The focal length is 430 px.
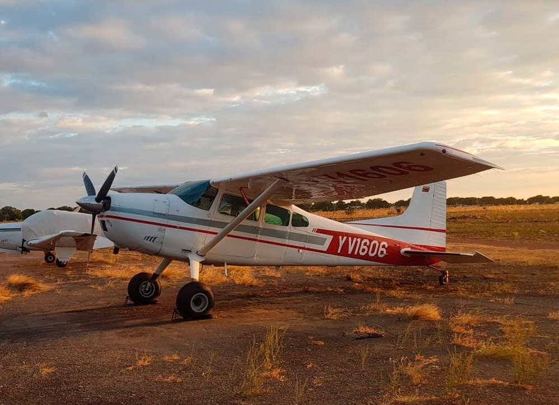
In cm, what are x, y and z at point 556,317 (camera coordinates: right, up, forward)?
(459, -190, 708)

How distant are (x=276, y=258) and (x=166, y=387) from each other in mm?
4988

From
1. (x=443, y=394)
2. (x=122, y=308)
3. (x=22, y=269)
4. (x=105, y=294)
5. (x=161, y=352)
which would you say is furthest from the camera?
(x=22, y=269)

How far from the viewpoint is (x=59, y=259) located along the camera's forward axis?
1540 cm

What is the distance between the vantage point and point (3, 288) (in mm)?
10547

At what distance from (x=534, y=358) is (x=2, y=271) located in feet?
55.0

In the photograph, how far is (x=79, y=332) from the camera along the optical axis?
6465mm

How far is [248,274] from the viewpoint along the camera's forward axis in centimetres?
1359

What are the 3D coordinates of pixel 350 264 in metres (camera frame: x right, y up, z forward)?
(1.65, -1.43, 9.88)

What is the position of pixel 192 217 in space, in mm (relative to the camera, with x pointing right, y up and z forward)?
(-1636, -281, 8086)

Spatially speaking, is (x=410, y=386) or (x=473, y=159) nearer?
(x=410, y=386)

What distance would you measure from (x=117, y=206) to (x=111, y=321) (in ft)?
6.55

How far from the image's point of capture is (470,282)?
11539mm

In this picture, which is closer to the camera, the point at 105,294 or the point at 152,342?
the point at 152,342

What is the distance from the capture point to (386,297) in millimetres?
9562

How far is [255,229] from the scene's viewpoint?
8.70 meters

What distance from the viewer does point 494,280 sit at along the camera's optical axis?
11.7m

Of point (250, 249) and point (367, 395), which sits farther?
point (250, 249)

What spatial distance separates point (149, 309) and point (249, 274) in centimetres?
577

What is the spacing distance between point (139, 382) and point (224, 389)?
90cm

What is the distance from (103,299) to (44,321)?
2.21m

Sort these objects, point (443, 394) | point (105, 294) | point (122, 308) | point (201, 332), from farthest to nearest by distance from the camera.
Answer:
point (105, 294), point (122, 308), point (201, 332), point (443, 394)

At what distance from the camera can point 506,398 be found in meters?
3.76
